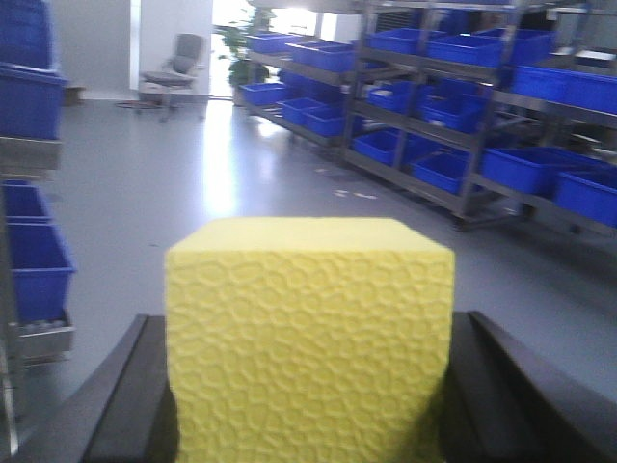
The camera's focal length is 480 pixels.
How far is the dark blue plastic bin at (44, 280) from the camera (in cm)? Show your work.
True size ≈ 33.6 cm
Edges: (38, 223), (49, 319)
Size in pixels = √((49 − 38)² + (319 − 223)²) = 97 px
Depth = focal length × true size ÷ size in pixels = 480 × 33.6 ÷ 97 = 166.3 cm
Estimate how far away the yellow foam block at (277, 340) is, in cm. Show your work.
True size ≈ 4.9 cm
Edges: (168, 340), (448, 340)
Size in pixels = 448 − 168 = 280 px
Depth = focal length × true size ÷ size in pixels = 480 × 4.9 ÷ 280 = 8.4 cm
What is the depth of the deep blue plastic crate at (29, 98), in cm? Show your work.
True size ≈ 12.2 cm
Edges: (25, 136), (33, 72)
Size in pixels = √((33 − 25)² + (136 − 72)²) = 64 px
Depth = focal length × true size ÷ size in pixels = 480 × 12.2 ÷ 64 = 91.5 cm
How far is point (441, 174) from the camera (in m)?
3.023
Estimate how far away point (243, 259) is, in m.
0.079
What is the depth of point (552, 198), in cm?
241.9
